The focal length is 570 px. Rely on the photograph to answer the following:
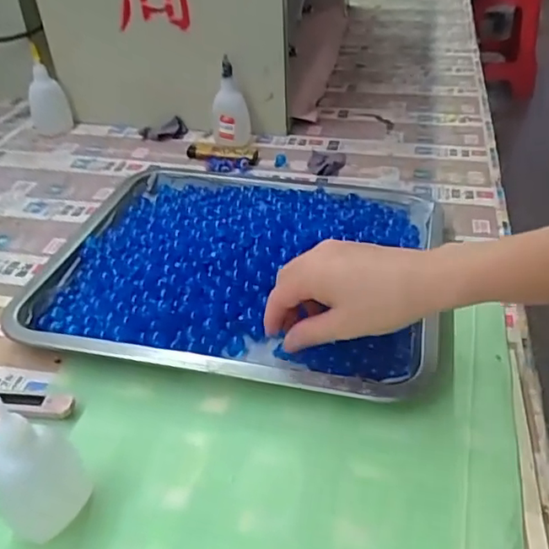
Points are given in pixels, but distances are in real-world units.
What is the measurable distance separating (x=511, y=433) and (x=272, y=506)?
15.4 centimetres

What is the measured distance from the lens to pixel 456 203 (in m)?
0.56

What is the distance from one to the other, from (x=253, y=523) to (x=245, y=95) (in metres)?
0.51

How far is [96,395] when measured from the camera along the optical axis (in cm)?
38.8

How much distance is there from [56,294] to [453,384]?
303 millimetres

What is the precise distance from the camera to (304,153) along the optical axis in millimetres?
672

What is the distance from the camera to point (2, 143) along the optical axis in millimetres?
723

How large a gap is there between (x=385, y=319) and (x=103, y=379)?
0.647 feet

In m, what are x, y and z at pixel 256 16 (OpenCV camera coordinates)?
(-0.019, -0.277, 0.613)

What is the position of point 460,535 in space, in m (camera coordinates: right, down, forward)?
(0.099, 0.138, 0.300)

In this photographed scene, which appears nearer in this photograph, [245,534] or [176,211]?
[245,534]

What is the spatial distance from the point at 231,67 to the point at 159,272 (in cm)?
32.0

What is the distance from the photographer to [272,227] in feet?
1.48

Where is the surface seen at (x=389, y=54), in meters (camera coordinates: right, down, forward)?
(0.199, -0.381, 0.977)

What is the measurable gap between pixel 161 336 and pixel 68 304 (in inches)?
3.78

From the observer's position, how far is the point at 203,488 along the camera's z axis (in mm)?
331

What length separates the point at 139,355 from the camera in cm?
38.5

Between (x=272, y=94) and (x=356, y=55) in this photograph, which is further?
(x=356, y=55)

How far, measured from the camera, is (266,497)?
325 mm

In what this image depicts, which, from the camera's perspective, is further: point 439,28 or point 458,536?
point 439,28

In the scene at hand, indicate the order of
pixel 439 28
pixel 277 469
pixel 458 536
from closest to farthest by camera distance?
pixel 458 536
pixel 277 469
pixel 439 28

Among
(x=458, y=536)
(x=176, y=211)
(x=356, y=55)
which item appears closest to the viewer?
(x=458, y=536)

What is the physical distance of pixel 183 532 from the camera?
0.31m
